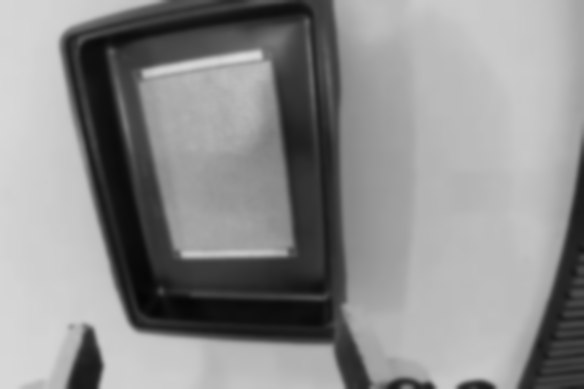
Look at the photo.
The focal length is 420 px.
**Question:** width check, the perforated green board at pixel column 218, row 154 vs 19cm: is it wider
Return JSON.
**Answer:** {"estimate": false}

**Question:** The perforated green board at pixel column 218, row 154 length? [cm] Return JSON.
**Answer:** {"estimate_cm": 11.8}

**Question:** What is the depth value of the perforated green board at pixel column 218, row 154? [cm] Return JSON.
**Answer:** {"estimate_cm": 23.2}

